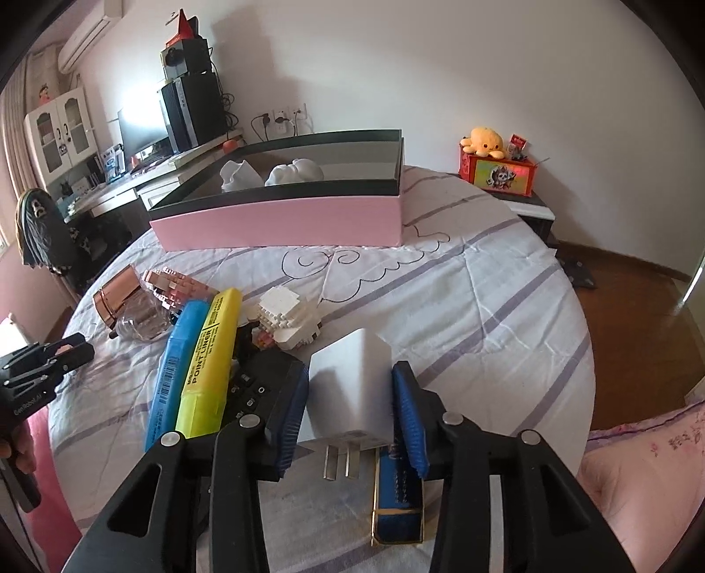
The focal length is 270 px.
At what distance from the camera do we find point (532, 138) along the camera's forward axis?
2.962 ft

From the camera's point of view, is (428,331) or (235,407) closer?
(235,407)

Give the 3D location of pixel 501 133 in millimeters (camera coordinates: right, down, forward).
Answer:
(725, -792, 942)

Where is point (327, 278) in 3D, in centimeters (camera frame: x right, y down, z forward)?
(-1.5, -1.7, 20.0)

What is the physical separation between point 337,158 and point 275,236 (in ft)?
0.748

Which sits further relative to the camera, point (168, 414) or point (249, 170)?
point (249, 170)

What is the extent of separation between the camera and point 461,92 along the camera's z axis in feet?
2.819

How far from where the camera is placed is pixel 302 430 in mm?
98

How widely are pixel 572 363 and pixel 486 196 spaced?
22.6cm

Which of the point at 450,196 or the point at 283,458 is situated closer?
the point at 283,458

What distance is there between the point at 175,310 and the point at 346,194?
0.153 metres

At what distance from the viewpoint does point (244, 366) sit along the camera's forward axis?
140mm

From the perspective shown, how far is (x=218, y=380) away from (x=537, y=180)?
1.543 meters

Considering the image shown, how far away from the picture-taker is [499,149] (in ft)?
2.805

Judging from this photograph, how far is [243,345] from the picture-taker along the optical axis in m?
0.152

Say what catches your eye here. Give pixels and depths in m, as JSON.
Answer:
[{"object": "white charger plug", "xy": [347, 403], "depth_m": 0.087}, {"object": "blue lighter", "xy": [397, 507], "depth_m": 0.081}]

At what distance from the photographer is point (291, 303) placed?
0.153 metres

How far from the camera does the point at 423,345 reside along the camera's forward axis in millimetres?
148
